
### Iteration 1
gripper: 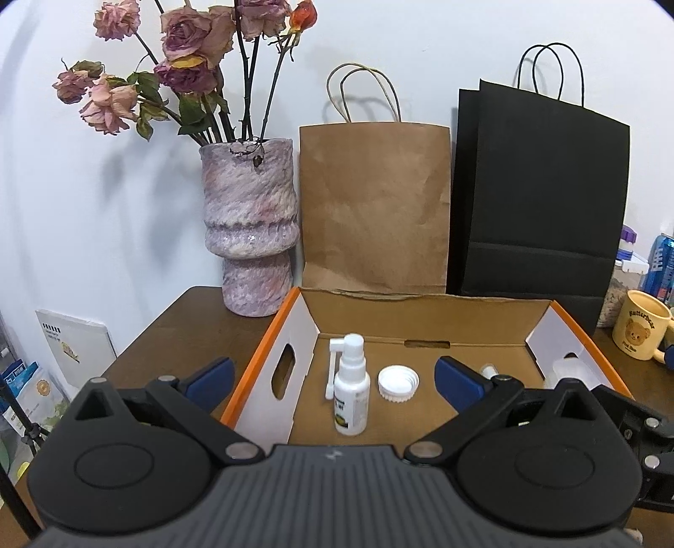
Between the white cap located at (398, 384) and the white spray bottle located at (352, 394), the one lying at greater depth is the white cap.

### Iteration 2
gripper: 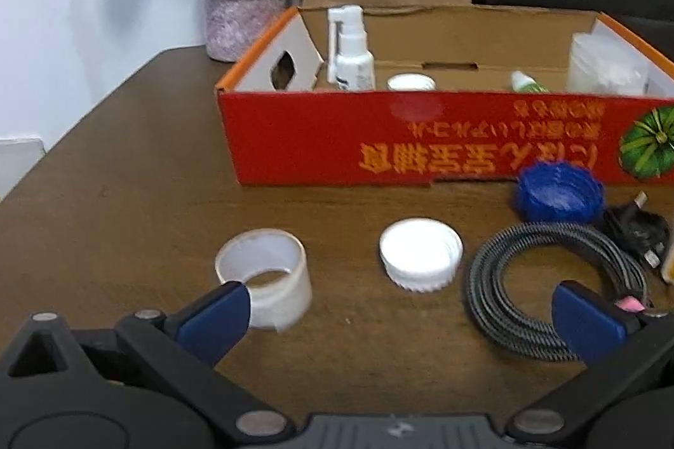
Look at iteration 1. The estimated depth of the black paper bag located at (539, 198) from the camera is 32.4cm.

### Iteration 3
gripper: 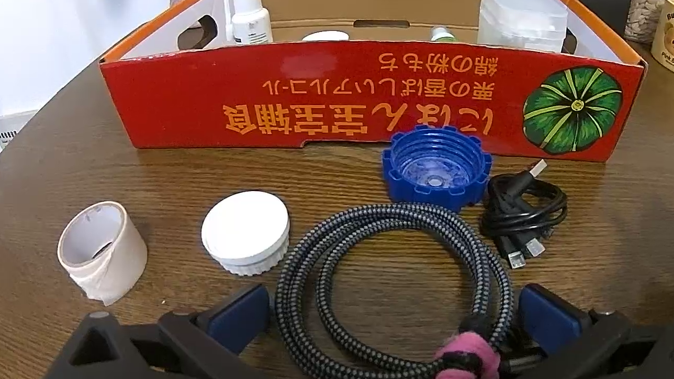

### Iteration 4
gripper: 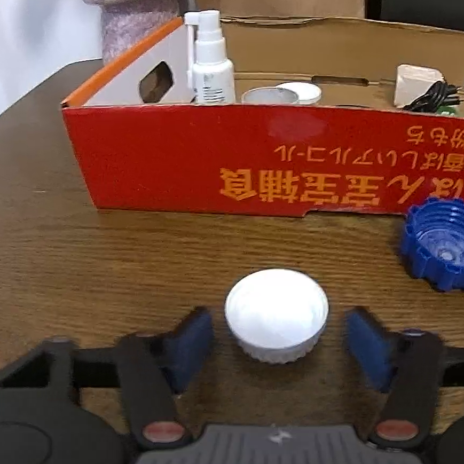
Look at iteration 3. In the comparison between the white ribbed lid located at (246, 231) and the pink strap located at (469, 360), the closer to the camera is the pink strap.
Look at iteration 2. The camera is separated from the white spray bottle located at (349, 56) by 34.8cm.
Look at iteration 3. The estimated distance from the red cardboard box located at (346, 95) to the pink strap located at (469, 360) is 14.5cm.
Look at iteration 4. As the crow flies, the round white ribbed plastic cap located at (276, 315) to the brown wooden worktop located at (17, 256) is 16.5cm.
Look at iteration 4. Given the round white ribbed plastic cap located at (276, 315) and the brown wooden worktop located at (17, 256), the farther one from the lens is the brown wooden worktop.
